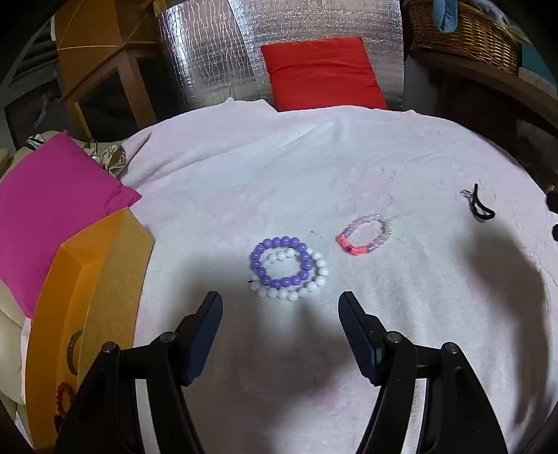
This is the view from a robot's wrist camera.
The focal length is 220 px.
Is the spot at pixel column 367, row 216 set back farther from the camera than the spot at pixel column 208, row 107?

nope

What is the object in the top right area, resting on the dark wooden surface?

A wicker basket.

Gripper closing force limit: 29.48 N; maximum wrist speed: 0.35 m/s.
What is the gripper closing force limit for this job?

The gripper closing force limit is 29.48 N.

Which is nearest the camera out of the spot at pixel column 383, row 75 and the spot at pixel column 121, row 279?

spot at pixel column 121, row 279

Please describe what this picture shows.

Beaded bracelets and a small dark item lie on a pale bedspread, with cushions, a wicker basket and an orange container around it and black gripper fingers in the foreground.

Of the spot at pixel column 171, row 92 and the point at pixel column 348, row 157, which has the smaller depth?

point at pixel column 348, row 157

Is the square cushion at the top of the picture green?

No, it is red.

